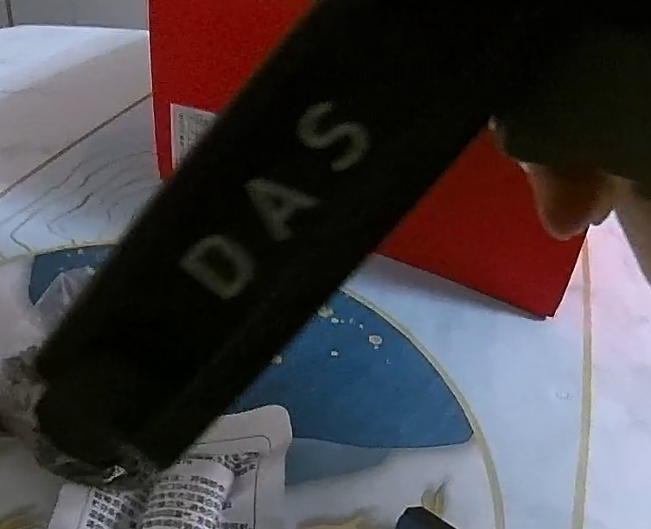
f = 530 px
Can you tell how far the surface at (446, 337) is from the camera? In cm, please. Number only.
20
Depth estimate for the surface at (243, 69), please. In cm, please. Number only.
21
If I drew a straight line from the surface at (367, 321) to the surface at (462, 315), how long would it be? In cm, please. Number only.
4
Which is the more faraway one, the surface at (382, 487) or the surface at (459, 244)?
surface at (459, 244)
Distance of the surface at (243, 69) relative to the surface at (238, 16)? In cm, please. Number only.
2
